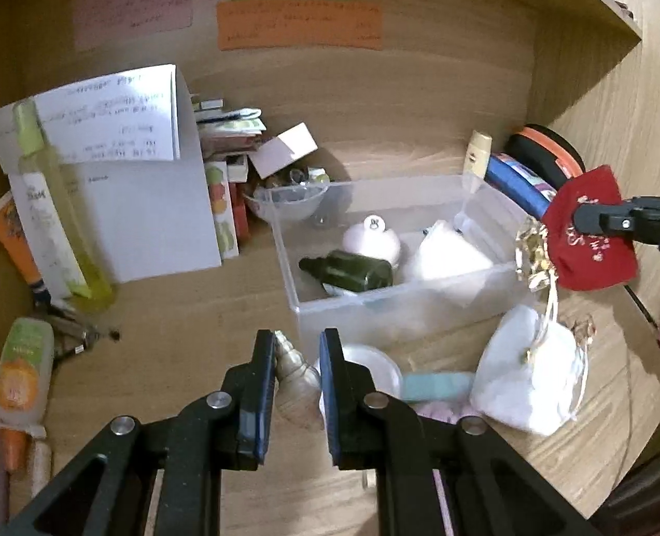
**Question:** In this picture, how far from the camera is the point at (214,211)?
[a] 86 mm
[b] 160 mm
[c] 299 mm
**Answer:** [c]

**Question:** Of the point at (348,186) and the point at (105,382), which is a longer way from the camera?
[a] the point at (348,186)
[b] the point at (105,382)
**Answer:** [a]

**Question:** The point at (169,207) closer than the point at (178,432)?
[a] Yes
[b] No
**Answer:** [b]

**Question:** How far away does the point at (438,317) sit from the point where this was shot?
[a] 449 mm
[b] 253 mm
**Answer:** [b]

